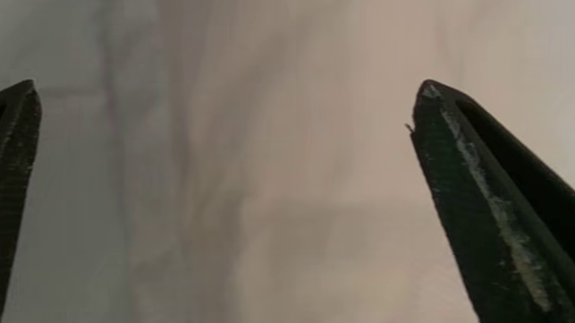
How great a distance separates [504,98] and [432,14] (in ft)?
0.119

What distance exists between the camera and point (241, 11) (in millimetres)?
212

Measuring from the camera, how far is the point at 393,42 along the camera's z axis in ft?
0.672

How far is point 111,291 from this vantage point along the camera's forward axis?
23.9cm

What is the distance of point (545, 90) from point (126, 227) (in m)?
0.161

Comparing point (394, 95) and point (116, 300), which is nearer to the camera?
point (394, 95)

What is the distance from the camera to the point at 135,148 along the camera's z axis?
0.227 metres

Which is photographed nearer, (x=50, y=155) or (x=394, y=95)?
(x=394, y=95)

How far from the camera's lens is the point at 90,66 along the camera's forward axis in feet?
0.739

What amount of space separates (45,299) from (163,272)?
0.061m

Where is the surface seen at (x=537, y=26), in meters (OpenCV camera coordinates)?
(0.079, -0.044, 0.197)

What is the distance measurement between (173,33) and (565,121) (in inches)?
5.42

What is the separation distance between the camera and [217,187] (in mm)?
223

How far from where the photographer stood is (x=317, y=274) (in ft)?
0.727

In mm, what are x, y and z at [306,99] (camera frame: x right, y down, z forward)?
(6, -23, 213)

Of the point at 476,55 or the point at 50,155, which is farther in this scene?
the point at 50,155

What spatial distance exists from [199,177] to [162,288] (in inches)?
1.97

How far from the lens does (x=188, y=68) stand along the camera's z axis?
218mm

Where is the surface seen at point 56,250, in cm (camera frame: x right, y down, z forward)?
(-10.2, 3.9, 24.1)

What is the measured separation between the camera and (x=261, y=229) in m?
0.223
